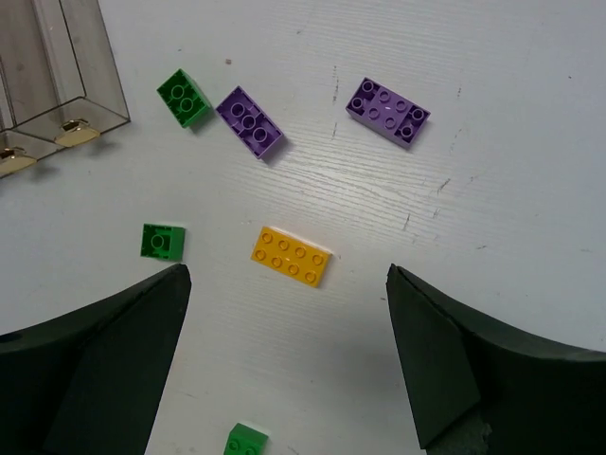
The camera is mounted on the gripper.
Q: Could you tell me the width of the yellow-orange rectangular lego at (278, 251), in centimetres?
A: 3.1 cm
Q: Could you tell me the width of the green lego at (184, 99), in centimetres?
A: 3.3 cm
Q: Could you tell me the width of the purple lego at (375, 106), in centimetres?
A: 3.4 cm
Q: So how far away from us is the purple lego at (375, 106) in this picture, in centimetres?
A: 30.8 cm
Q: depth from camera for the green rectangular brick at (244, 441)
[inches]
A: 12.8 in
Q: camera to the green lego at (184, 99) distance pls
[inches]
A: 13.7 in
